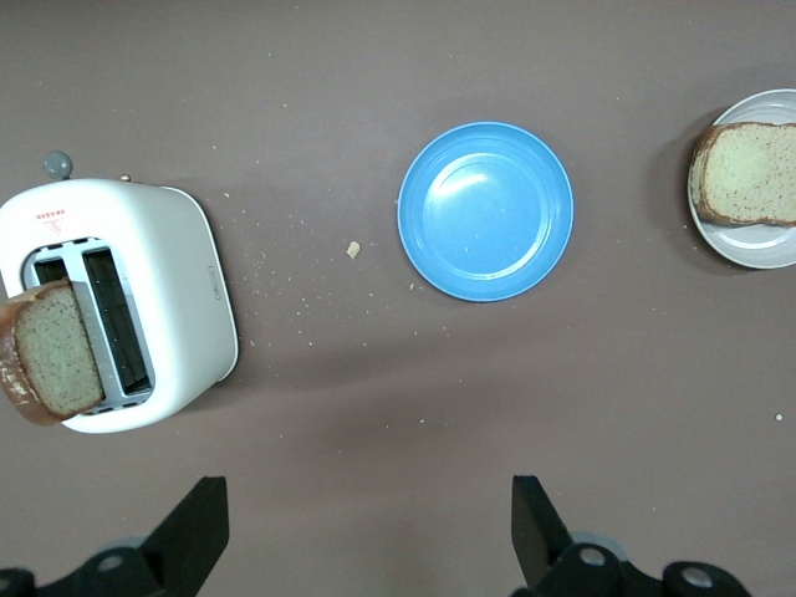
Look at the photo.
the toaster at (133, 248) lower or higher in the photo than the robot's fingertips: higher
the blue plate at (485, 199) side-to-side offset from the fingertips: 10.5 cm to the right
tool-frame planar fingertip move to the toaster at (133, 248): 21.6 cm to the left, 8.8 cm up
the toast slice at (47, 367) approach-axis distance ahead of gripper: 20.1 cm
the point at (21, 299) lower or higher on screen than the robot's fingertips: higher
